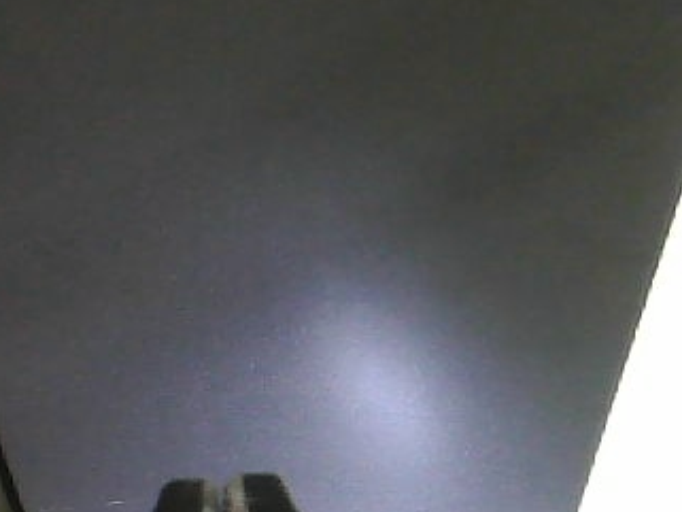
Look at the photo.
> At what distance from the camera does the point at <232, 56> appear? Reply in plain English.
Approximately 45.8 cm.
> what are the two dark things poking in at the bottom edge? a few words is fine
the gripper's finger tips
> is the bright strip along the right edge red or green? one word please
white
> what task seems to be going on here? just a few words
can't tell from this view
